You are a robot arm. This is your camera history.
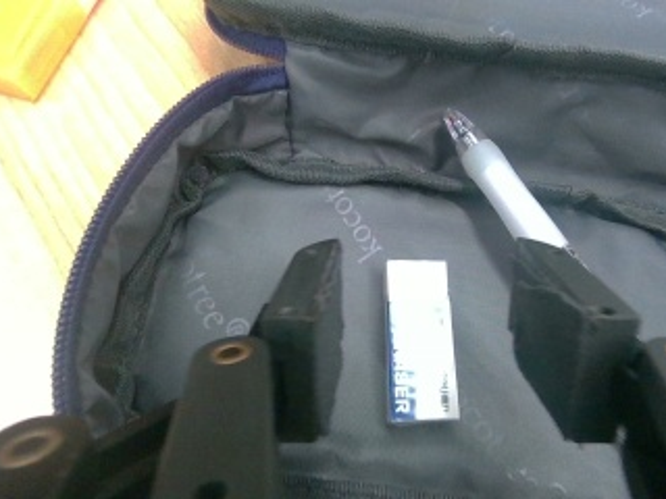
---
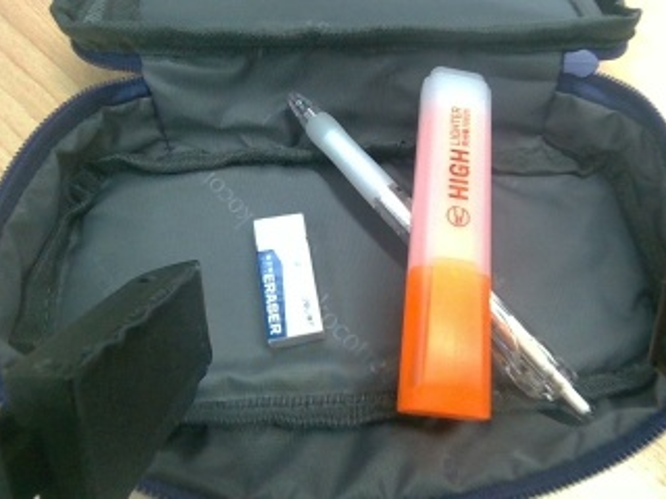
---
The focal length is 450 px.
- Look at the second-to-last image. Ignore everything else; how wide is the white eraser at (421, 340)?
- 17 mm.
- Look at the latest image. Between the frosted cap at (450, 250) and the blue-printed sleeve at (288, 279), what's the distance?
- 53 mm.
